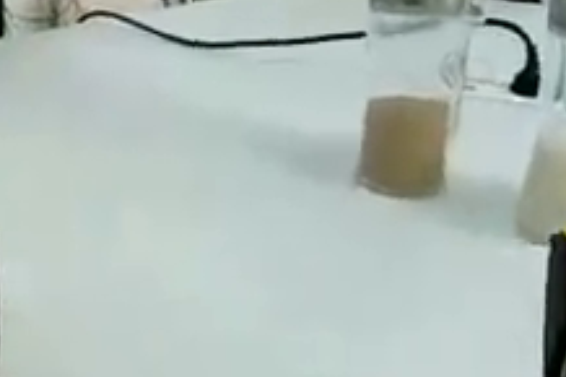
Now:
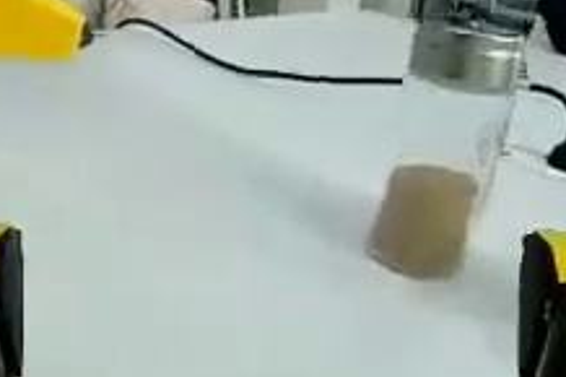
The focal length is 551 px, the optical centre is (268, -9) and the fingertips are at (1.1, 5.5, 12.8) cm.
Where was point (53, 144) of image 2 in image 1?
[38, 129]
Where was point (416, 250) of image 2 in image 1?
[400, 176]
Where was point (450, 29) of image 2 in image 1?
out of view
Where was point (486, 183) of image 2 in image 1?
[455, 110]
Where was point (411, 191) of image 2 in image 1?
[387, 121]
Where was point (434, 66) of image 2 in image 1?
out of view
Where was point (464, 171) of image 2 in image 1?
[434, 97]
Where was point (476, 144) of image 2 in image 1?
[441, 71]
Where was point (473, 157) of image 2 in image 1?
[441, 83]
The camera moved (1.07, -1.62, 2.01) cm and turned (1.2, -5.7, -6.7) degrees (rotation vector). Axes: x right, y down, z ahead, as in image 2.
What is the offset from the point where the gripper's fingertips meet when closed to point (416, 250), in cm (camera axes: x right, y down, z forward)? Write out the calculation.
Same point in image 1: (400, 176)
Lens distortion: too large to triangulate
Depth ≈ 23.5 cm
Right of the camera ≈ 7.1 cm
Down from the camera ≈ 12.3 cm
From the fingertips = (right, down, depth) - fingertips = (7.1, 12.3, 23.5) - (1.1, 5.5, 12.8) = (6.0, 6.8, 10.7) cm
Is that point where the fingertips would close? no
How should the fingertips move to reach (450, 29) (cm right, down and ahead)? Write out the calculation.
Same point in image 1: out of view, so can't triangulate
Depth ≈ 23.0 cm
Right of the camera ≈ 7.9 cm
Down from the camera ≈ 1.7 cm
From the fingertips = (right, down, depth) - fingertips = (7.9, 1.7, 23.0) - (1.1, 5.5, 12.8) = (6.8, -3.8, 10.2) cm
Is that point where the fingertips would close? no
